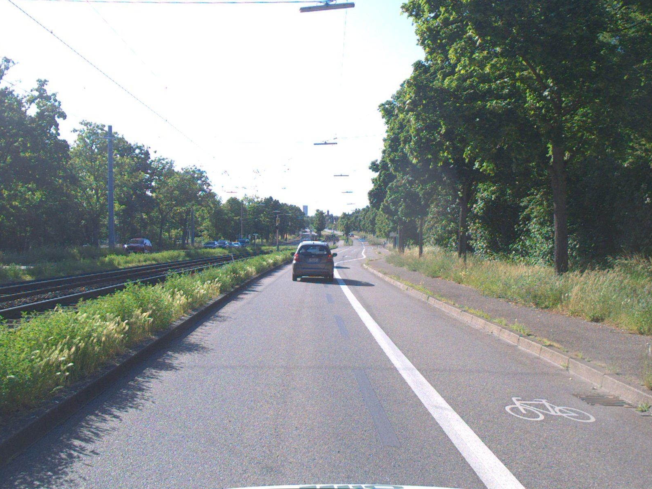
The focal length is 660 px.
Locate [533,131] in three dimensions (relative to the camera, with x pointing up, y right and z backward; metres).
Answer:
(2.34, 4.49, -14.29)

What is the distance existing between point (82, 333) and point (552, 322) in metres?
8.36

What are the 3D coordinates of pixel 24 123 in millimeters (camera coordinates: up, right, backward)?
(6137, -16089, -34831)

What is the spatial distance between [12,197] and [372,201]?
26.3 metres

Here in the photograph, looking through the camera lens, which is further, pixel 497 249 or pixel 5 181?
pixel 497 249

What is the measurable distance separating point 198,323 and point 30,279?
43.7 feet

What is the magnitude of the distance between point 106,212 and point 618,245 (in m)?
55.9

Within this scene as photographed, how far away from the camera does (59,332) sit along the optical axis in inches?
265

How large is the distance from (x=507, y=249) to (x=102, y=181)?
44.1 metres

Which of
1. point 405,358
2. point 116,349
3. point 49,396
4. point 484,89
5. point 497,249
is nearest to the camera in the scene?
point 49,396

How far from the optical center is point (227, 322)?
12.3 meters

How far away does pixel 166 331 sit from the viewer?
32.7 ft

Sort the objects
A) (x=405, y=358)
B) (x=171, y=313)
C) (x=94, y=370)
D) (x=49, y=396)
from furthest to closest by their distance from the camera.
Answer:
(x=171, y=313)
(x=405, y=358)
(x=94, y=370)
(x=49, y=396)

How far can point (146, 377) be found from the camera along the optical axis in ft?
24.1

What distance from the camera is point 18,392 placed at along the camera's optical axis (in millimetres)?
5273

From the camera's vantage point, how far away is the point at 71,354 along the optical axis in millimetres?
6376

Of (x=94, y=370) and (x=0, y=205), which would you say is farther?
(x=0, y=205)

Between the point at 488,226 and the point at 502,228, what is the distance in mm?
1307

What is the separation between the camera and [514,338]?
10.9m

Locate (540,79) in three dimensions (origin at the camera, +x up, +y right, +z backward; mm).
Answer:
(3628, 4933, -15216)

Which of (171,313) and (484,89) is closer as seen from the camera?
(171,313)

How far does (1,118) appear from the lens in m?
33.6

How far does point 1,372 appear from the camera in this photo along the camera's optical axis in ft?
16.3
